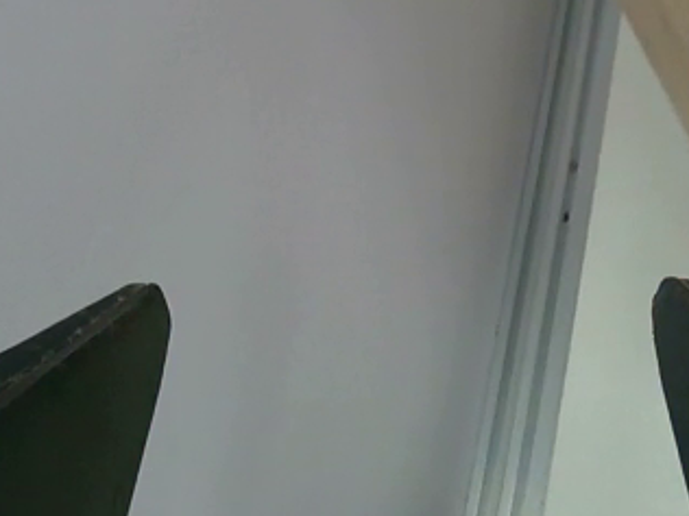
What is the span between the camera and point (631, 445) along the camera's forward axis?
21.84 inches

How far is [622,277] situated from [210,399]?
310 millimetres

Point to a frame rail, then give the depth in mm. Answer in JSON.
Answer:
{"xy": [544, 386], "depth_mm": 627}

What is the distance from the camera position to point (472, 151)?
64.1cm

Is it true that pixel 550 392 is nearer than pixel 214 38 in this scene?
No

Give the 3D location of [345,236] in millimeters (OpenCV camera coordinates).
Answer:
(1, -14, 527)

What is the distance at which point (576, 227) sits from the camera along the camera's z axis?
2.132 ft

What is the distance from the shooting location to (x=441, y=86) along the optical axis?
1.978 feet

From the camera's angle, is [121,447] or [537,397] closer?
[121,447]

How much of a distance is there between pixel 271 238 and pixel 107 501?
1.150ft

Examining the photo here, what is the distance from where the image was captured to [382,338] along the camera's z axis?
562 millimetres

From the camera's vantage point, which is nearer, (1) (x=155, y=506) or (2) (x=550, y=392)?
(1) (x=155, y=506)

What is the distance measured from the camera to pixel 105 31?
0.381 meters

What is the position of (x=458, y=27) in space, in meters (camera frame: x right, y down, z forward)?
(0.085, -0.172, 0.618)

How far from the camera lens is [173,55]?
0.411 metres

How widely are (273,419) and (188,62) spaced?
0.655ft

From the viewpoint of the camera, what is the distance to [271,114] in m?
0.468

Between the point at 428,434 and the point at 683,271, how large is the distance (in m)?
0.211
